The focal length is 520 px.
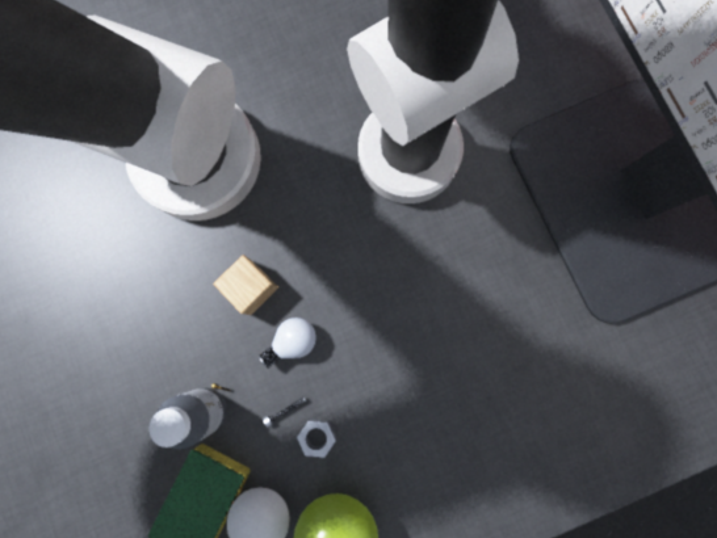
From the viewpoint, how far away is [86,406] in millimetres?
527

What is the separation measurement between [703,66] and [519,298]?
0.815 ft

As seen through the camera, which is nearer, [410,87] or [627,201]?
[410,87]

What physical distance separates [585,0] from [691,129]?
0.809 feet

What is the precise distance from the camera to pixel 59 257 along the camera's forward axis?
547mm

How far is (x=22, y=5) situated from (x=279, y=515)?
423mm

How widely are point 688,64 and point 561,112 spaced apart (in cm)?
16.5

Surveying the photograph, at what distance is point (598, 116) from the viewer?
546 millimetres

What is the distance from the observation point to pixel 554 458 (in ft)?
1.688

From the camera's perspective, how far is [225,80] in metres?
0.417

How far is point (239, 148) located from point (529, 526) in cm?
46.3

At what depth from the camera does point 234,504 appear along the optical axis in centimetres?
47.7

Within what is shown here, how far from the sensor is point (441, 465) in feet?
1.690

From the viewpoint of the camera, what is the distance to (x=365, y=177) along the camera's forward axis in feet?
1.774

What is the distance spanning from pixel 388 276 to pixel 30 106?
35.3 centimetres

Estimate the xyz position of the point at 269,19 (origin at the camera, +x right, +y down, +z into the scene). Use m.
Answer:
(-0.099, -0.280, 0.577)

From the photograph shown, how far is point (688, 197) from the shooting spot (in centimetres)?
46.1

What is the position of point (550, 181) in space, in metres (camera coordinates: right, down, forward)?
(0.196, -0.089, 0.538)

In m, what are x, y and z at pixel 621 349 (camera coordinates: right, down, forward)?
(0.259, 0.079, 0.526)
